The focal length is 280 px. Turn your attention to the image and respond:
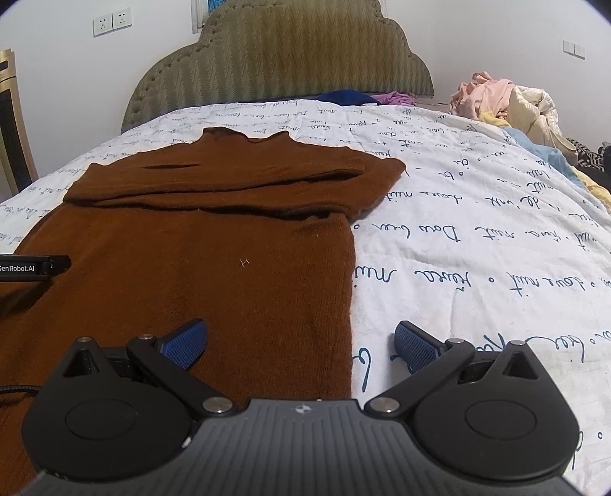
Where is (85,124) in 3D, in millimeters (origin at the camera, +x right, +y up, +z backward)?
(-895, 538, -831)

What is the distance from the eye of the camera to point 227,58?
3.302ft

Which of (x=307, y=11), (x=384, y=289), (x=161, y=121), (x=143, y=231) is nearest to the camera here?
(x=384, y=289)

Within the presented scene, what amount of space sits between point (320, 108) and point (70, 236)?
574mm

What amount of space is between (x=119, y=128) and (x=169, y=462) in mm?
1302

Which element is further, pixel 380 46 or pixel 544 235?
pixel 380 46

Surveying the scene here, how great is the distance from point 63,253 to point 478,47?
2.445m

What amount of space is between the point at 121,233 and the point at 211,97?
1107 millimetres

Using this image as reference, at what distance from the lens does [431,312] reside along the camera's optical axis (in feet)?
0.512

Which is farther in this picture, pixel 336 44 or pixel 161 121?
pixel 336 44

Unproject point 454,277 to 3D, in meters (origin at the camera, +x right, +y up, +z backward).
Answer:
(0.107, -0.016, -0.179)

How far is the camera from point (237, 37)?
97.1 cm

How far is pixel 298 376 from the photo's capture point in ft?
0.392

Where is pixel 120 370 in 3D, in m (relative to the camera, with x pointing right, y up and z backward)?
(-0.060, -0.038, -0.075)

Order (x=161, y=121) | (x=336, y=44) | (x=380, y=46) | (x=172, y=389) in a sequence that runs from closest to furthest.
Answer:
(x=172, y=389)
(x=161, y=121)
(x=336, y=44)
(x=380, y=46)

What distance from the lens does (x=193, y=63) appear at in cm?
94.1

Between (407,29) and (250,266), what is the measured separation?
7.104 feet

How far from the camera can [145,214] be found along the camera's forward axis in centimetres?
25.1

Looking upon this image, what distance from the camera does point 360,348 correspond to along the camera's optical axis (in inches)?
5.44

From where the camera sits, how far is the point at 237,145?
417 mm

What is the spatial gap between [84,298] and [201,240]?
101mm

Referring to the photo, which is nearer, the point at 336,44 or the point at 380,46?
the point at 336,44

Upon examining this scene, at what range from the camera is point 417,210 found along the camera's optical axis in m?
0.252
